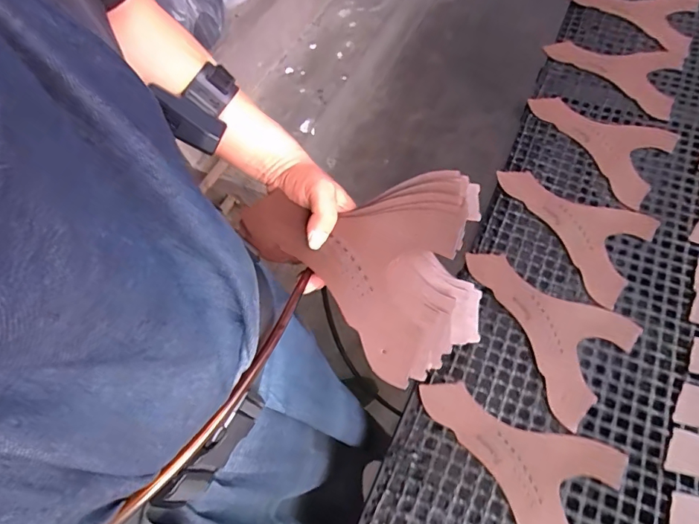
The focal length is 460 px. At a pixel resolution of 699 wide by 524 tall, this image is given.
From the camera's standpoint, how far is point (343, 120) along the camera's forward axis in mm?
1610

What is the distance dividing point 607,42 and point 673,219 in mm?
399

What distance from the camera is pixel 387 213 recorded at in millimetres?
420

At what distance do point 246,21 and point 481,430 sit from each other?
1.435 m

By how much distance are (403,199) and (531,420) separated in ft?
0.976

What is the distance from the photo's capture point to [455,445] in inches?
19.84

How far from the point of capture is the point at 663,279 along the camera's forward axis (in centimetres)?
57.2

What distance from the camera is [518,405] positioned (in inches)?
20.37

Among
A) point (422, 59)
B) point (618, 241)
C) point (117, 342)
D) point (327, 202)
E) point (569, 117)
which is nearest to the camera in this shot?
point (117, 342)

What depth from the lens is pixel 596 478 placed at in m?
0.464

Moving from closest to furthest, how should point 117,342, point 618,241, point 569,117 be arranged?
point 117,342 → point 618,241 → point 569,117

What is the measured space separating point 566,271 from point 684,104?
0.381m

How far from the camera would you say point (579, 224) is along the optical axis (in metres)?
0.619

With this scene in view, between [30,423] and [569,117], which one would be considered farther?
[569,117]

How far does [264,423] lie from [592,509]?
1.149 feet

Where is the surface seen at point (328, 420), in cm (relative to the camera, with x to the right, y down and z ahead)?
(-2.0, 16.1, 46.7)

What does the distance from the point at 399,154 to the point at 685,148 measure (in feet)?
3.313

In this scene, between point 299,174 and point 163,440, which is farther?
point 299,174

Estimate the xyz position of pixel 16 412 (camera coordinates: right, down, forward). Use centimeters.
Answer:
(-12.3, 5.6, 18.0)

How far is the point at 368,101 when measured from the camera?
1685 mm

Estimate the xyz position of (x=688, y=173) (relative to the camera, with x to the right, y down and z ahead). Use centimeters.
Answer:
(50.2, -13.2, 64.1)

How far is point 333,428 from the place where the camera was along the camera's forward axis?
0.478m

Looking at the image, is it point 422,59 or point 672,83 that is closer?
point 672,83
